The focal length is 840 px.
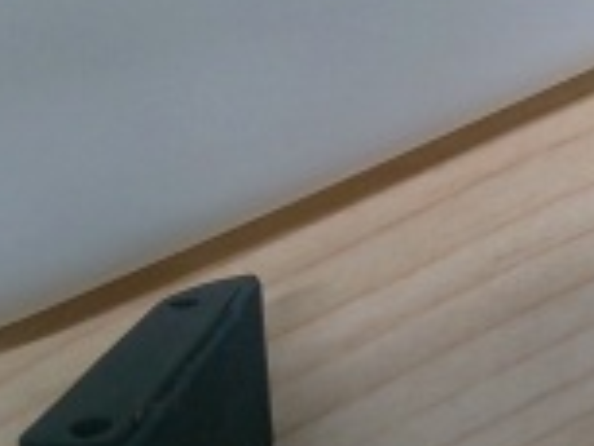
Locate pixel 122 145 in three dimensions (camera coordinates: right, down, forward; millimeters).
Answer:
(-18, -8, 98)

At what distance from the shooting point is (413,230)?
0.12m

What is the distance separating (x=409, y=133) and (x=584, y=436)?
4.6 centimetres

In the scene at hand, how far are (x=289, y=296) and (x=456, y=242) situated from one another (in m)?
0.02

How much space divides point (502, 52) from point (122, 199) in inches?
1.98

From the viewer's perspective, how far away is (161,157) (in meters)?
0.10

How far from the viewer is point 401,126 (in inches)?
4.39

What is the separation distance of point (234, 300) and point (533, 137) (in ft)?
0.19

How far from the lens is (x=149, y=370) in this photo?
0.252ft

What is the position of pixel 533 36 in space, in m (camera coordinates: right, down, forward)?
(0.031, -0.024, 0.108)

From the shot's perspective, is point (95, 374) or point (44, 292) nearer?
point (95, 374)

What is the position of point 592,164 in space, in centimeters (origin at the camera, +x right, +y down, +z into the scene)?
(4.3, -0.9, 12.0)

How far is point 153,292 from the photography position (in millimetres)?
118

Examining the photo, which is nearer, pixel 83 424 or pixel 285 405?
pixel 83 424

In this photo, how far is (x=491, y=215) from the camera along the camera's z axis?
0.12 meters

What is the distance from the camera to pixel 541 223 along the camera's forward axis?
0.12m

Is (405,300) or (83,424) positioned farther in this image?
(405,300)

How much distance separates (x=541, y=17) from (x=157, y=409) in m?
0.07

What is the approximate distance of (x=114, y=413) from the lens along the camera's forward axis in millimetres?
70

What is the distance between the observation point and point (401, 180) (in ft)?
0.41
